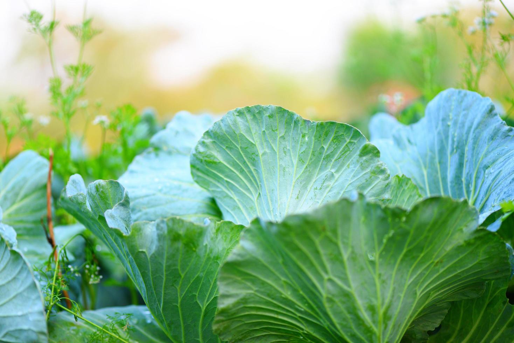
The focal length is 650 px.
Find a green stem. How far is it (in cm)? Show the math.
Pixel: (53, 288)
Edge pixels: (47, 320), (56, 248)
Apparent size = sqrt((56 - 47)^2 + (320 - 248)^2) = 73 px
True size ≈ 8.5 cm
Depth = focal length * true size / apparent size = 650 * 8.5 / 73 = 75.7 cm
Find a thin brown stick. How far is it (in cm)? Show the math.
Pixel: (51, 222)
Edge pixels: (49, 149), (69, 308)
Apparent size = sqrt((69 - 49)^2 + (308 - 149)^2) = 160 px
True size ≈ 22.9 cm
Depth = focal length * true size / apparent size = 650 * 22.9 / 160 = 93.0 cm
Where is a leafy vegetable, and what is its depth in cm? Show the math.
Pixel: (283, 163)
Edge pixels: (190, 160), (385, 167)
Apparent size = sqrt((385 - 190)^2 + (167 - 160)^2) = 195 px
True size ≈ 23.0 cm
Depth = focal length * true size / apparent size = 650 * 23.0 / 195 = 76.7 cm
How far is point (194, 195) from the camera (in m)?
0.90
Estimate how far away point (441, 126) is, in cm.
88.0
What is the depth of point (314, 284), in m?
0.65
